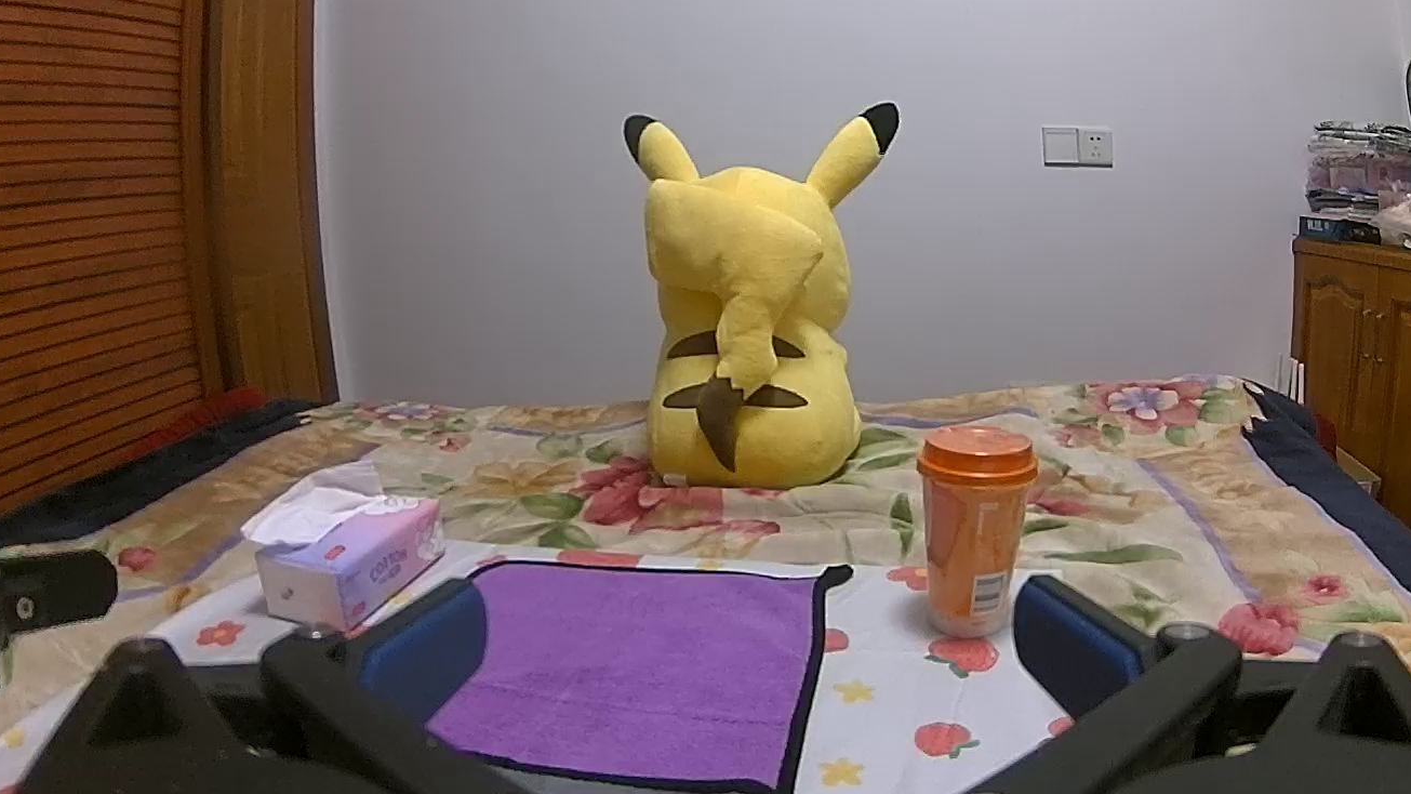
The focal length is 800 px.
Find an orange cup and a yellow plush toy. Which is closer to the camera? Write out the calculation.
Orange cup: at (975, 474), depth ≈ 49.6 cm
Yellow plush toy: at (747, 254), depth ≈ 81.6 cm
Comparison: 49.6 < 81.6
Closer: orange cup
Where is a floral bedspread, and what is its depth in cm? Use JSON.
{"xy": [1156, 514], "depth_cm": 73.6}
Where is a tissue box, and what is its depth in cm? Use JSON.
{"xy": [332, 582], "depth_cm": 52.1}
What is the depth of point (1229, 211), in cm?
166.6
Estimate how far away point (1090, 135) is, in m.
1.690
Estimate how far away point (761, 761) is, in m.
0.402
